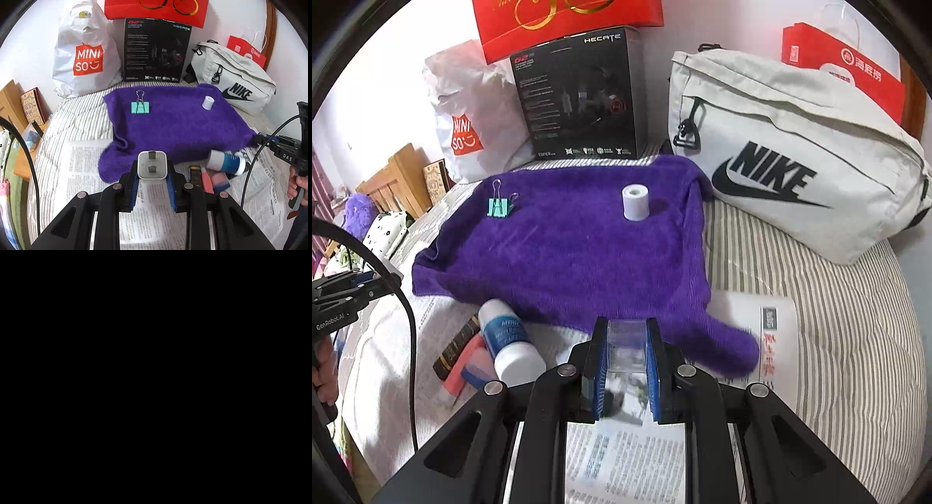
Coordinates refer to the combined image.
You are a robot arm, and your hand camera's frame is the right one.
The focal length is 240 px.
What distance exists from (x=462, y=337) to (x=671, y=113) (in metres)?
0.356

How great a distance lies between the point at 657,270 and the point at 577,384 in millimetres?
158

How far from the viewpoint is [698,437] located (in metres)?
0.047

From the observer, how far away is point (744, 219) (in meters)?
0.265

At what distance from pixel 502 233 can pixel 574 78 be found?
26.5 centimetres

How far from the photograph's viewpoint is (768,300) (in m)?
0.182

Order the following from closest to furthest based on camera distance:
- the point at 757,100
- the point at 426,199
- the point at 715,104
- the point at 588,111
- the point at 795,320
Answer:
the point at 795,320, the point at 757,100, the point at 715,104, the point at 588,111, the point at 426,199

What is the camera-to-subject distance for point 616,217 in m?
0.277

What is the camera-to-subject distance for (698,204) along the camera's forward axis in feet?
0.759

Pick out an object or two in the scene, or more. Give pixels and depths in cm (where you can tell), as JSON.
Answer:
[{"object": "white-and-blue bottle", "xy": [505, 337], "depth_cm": 14.8}, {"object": "grey Nike bag", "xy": [796, 155], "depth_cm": 17.6}, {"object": "small clear plastic box", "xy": [626, 345]}, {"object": "bed", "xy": [834, 310]}, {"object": "small white roll", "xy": [635, 202], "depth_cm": 25.3}]

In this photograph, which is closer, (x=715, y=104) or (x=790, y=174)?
(x=790, y=174)

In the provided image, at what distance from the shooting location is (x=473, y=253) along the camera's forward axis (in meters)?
0.265

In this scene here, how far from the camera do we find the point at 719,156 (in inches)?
9.42

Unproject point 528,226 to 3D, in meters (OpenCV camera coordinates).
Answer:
(-0.126, -0.049, 0.286)

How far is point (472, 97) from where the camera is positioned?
261 millimetres

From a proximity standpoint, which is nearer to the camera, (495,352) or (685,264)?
(495,352)

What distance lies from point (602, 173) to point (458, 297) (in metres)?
0.235

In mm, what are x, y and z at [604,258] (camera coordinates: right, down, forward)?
(-23, -5, 237)
